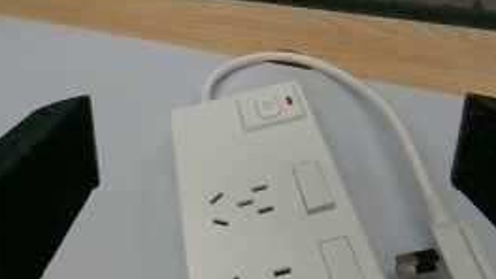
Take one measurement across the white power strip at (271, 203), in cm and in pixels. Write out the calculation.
Actual size: about 8.4 cm
Edges: (181, 214), (346, 195)
Apparent size = sqrt((346 - 181)^2 + (214 - 195)^2) = 166 px
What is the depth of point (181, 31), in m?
0.39
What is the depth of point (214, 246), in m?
0.20
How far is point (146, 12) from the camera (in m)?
0.42
